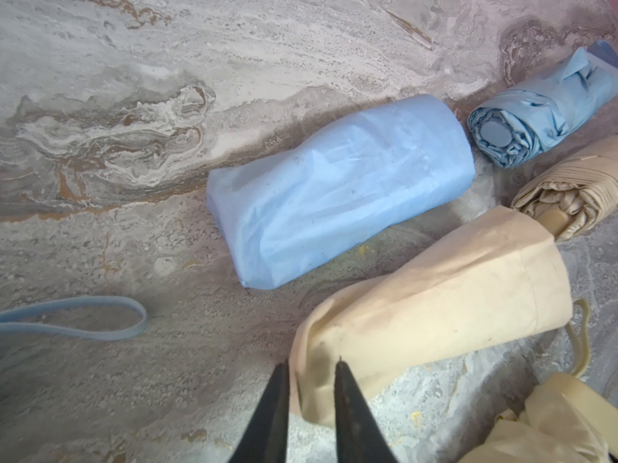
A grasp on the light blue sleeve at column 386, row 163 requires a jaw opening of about 6 centimetres.
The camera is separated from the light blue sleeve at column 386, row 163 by 14 centimetres.
